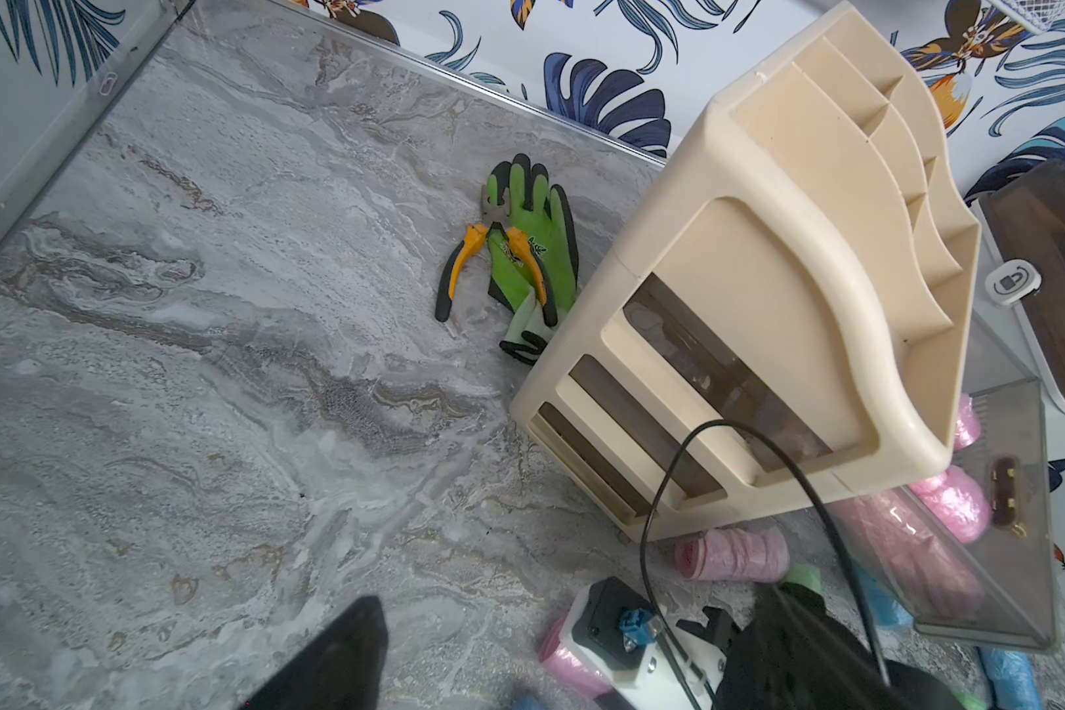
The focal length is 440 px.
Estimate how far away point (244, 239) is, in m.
0.356
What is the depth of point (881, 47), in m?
0.255
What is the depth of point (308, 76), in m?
0.443
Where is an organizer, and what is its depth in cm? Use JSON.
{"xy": [775, 302], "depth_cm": 17.4}
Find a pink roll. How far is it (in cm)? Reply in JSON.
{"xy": [731, 553], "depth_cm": 37.1}
